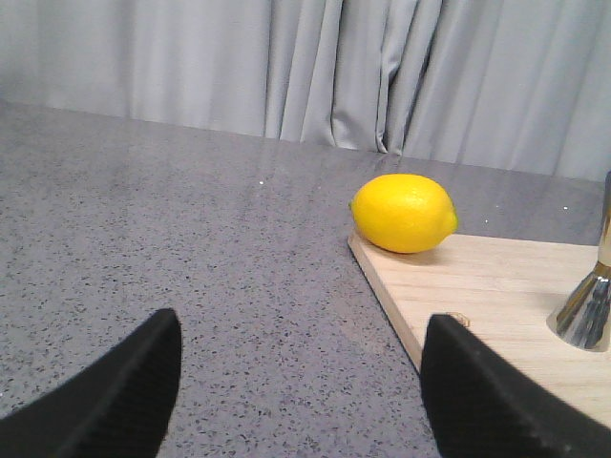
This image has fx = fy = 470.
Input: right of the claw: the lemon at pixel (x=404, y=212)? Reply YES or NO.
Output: YES.
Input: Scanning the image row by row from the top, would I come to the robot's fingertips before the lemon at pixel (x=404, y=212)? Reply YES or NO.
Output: NO.
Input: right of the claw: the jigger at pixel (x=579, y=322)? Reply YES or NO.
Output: YES.
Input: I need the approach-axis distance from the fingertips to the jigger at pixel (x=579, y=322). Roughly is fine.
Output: 7 in.
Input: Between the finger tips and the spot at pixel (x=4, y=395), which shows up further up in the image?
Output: The finger tips.
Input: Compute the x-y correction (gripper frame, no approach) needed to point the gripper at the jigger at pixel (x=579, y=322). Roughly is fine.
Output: Right 8 in, down 5 in.
